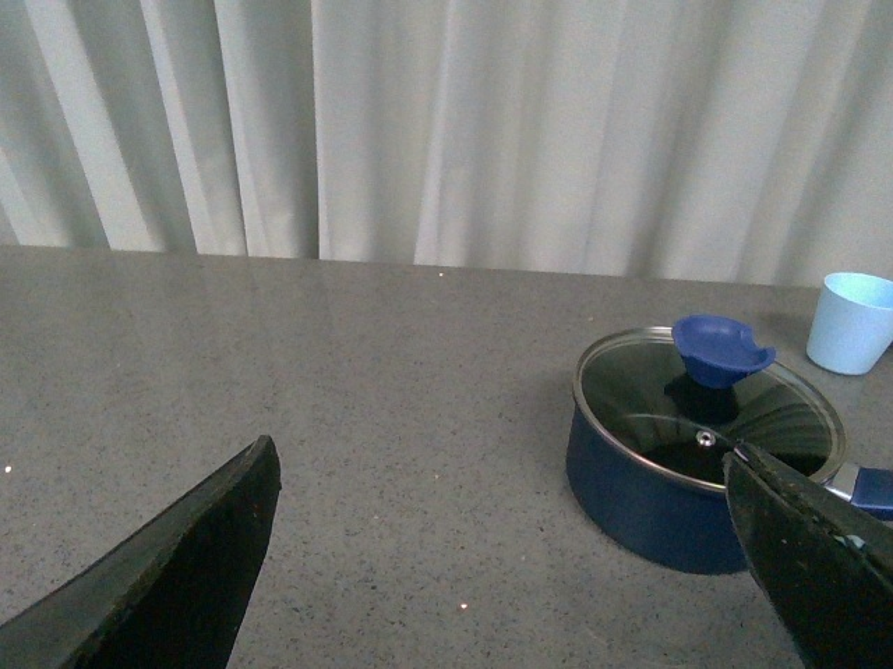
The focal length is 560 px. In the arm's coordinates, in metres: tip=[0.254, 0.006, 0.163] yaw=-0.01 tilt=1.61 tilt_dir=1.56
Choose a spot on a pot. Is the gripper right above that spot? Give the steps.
Pot: at (628, 488)
Going straight down, the gripper lands: below the image
Error right in the image ≈ 0.107 m
Error up in the image ≈ 0.178 m
Image right, in the arm's axes = (cos(yaw), sin(yaw)) = (cos(-0.01), sin(-0.01)) = (1.000, -0.010)
Image up, in the arm's axes = (-sin(yaw), cos(yaw)) = (0.010, 1.000)
Move = error right × image right + error up × image up = 0.107 × (1.000, -0.010) + 0.178 × (0.010, 1.000) = (0.109, 0.177) m
Goal = tip + move = (0.254, 0.006) + (0.109, 0.177) = (0.363, 0.183) m
Length of the move = √(0.109² + 0.177²) = 0.208 m
Lined up (within 0.02 m)? 0.208 ≥ 0.02, so no
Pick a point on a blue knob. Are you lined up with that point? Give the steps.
Blue knob: at (719, 350)
Going straight down, the gripper lands: below the image
Error right in the image ≈ 0.169 m
Error up in the image ≈ 0.232 m
Image right, in the arm's axes = (cos(yaw), sin(yaw)) = (cos(-0.01), sin(-0.01)) = (1.000, -0.010)
Image up, in the arm's axes = (-sin(yaw), cos(yaw)) = (0.010, 1.000)
Move = error right × image right + error up × image up = 0.169 × (1.000, -0.010) + 0.232 × (0.010, 1.000) = (0.171, 0.230) m
Goal = tip + move = (0.254, 0.006) + (0.171, 0.230) = (0.425, 0.236) m
Length of the move = √(0.171² + 0.230²) = 0.287 m
Lined up (within 0.02 m)? 0.287 ≥ 0.02, so no
